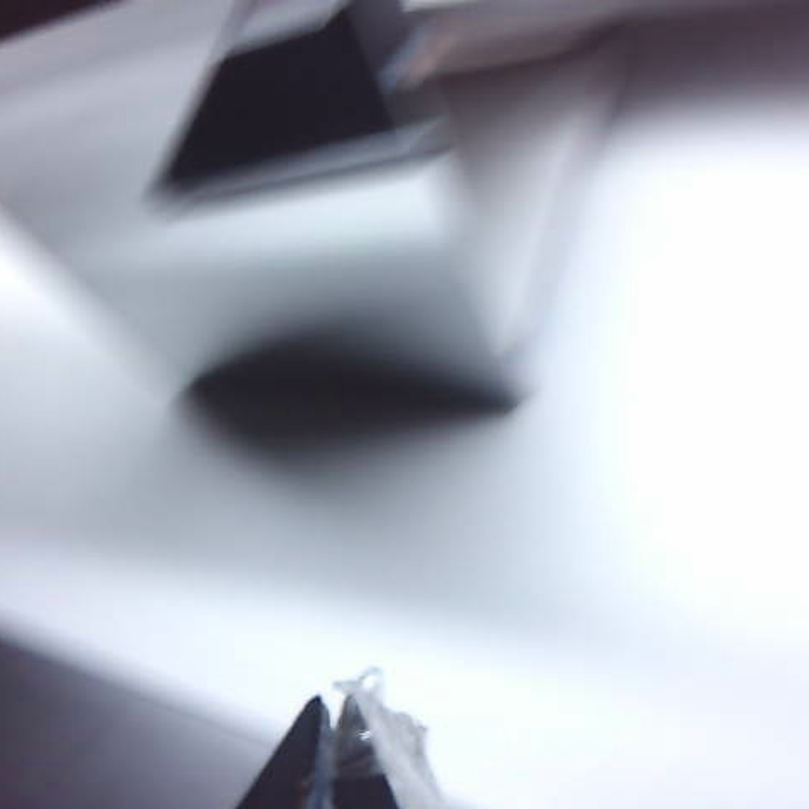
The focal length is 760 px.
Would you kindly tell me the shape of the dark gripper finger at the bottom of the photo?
It tapers upward to a narrow tip.
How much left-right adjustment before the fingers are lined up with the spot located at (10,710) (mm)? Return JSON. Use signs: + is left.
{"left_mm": 171}
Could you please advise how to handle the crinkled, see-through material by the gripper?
Hold it gently and move slowly so it doesn't tear or slip.
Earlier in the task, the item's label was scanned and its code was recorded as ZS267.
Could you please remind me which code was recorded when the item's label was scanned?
The recorded code was ZS267.
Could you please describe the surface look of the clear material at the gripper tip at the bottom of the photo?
Shiny and crinkled
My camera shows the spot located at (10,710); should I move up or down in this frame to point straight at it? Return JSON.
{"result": "down"}
